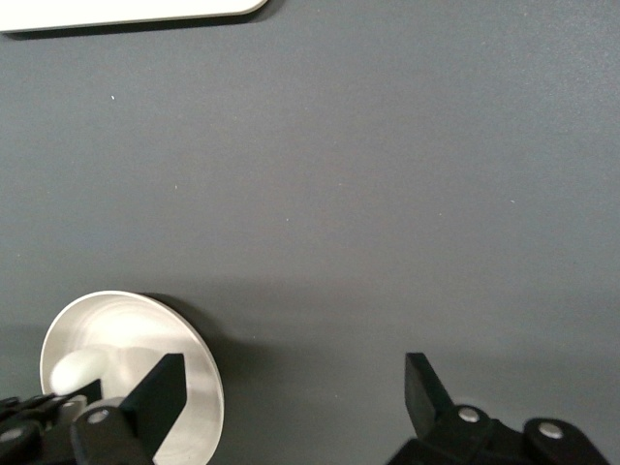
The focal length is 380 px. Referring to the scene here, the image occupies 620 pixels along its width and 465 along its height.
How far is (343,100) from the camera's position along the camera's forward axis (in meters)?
0.298

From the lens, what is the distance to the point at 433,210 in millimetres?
296

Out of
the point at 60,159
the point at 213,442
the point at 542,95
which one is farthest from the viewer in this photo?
the point at 60,159

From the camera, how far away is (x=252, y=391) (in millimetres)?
356

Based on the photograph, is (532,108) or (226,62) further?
(226,62)

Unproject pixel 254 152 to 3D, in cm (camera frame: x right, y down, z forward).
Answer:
(-5.0, -7.0, 32.1)

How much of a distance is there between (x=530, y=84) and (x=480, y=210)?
0.315 feet

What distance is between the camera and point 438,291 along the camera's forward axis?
0.997 ft

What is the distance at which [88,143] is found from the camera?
1.164 feet

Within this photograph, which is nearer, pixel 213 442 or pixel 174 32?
pixel 174 32

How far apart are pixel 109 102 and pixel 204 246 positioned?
0.160 meters

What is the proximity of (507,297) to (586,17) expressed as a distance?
205 mm

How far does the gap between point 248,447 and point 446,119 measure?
0.349m

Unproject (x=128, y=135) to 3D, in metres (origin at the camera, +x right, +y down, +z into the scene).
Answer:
(-0.170, -0.091, 0.344)

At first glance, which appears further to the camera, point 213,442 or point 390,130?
point 213,442

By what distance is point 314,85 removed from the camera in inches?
11.86

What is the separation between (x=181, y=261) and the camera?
1.155 feet

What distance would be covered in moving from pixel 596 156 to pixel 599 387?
6.95 inches

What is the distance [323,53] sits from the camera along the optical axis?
296 millimetres

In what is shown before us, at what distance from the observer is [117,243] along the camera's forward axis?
0.365 meters

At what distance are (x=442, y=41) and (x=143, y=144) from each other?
26.7 cm

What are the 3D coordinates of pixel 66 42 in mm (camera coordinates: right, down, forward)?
(-228, -178, 344)

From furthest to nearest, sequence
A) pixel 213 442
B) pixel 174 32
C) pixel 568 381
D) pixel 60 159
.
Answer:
pixel 60 159 → pixel 213 442 → pixel 174 32 → pixel 568 381
